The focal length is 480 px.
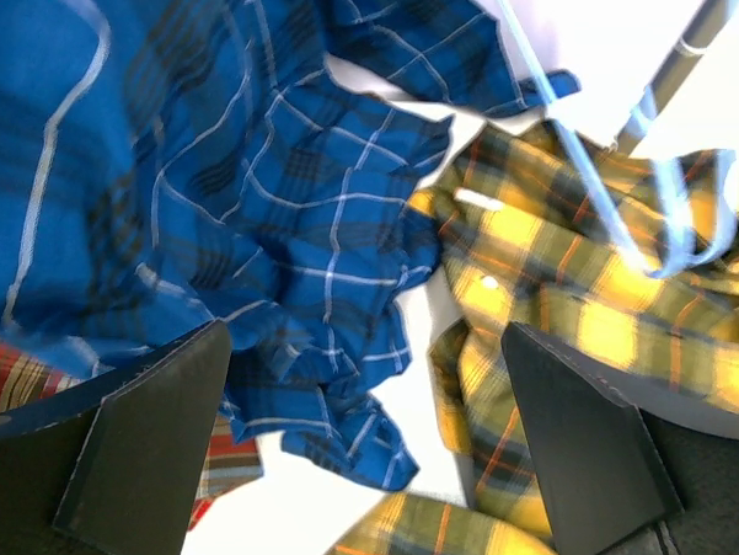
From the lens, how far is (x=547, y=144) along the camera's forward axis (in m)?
0.487

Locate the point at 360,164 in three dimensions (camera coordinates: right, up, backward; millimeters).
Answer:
(-10, 124, -528)

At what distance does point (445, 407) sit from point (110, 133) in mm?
369

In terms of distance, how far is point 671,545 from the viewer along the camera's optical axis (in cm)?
7.1

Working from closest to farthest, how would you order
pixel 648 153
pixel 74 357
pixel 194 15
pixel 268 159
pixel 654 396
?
pixel 654 396, pixel 74 357, pixel 194 15, pixel 648 153, pixel 268 159

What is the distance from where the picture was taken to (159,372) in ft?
0.332

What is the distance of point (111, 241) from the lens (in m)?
0.228

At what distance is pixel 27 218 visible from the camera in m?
0.187

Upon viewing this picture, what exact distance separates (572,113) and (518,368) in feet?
1.986

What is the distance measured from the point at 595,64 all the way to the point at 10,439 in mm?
708

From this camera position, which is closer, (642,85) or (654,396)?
(654,396)

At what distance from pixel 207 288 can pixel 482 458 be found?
265 mm

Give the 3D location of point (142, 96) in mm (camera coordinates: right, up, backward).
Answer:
(-117, 93, -245)

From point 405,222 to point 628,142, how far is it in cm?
23.2

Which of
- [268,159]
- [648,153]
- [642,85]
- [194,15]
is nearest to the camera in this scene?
[194,15]

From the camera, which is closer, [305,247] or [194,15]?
[194,15]

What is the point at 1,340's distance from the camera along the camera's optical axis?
194 millimetres

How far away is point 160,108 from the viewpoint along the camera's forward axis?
0.271m

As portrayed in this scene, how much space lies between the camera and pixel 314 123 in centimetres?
53.9

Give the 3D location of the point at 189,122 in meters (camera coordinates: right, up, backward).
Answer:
(-0.119, 0.103, -0.317)

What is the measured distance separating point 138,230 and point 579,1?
1.781 feet

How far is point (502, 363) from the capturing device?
401 millimetres

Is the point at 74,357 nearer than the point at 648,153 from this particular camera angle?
Yes
